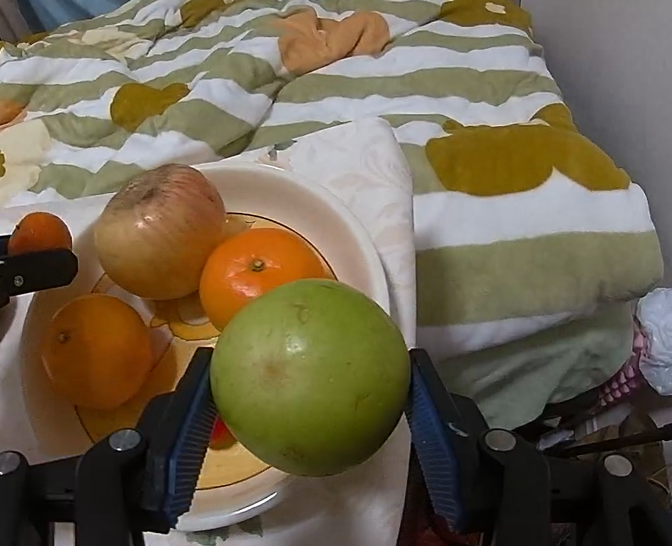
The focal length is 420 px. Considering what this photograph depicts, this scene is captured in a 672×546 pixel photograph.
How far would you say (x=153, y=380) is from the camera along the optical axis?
19.8cm

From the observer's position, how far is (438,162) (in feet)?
1.39

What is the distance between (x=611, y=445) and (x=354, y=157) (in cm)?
49.2

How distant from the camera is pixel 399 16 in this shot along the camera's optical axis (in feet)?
2.31

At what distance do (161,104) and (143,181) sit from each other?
1.665ft

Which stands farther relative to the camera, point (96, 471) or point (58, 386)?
point (58, 386)

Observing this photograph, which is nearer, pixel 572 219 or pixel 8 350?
pixel 8 350

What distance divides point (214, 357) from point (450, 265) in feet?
1.00

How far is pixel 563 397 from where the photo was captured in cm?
51.3

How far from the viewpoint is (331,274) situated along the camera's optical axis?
0.21 metres

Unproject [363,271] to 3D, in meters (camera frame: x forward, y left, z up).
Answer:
(0.193, -0.013, 0.001)

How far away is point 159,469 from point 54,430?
0.15 metres

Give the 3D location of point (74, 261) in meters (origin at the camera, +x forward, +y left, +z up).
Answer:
(0.174, 0.125, 0.005)

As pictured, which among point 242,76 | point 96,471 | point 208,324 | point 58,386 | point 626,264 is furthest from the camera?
point 242,76

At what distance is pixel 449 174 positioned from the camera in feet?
1.35

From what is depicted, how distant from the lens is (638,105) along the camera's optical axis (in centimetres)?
54.7

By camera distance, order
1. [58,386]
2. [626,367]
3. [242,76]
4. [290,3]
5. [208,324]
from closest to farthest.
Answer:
[58,386] < [208,324] < [626,367] < [242,76] < [290,3]

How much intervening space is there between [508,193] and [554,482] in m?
0.35

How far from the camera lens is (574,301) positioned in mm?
356

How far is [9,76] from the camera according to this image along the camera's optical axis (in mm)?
662

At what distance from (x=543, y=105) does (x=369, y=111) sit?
26.1cm

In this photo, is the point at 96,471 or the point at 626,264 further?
the point at 626,264

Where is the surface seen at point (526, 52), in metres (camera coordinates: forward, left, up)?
(0.606, -0.340, 0.378)
